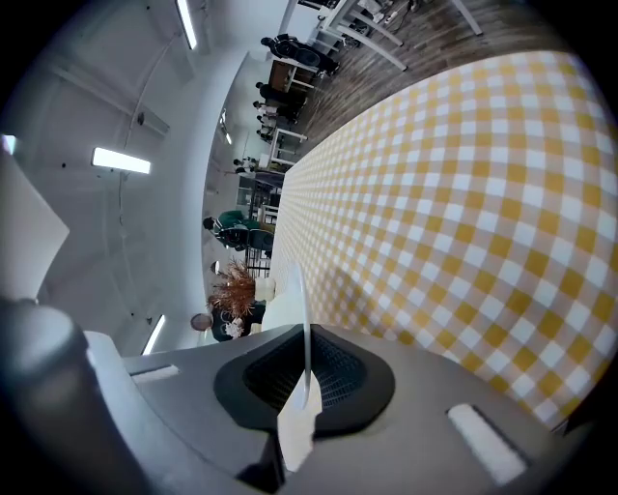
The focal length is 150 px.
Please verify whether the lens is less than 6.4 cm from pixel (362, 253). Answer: no
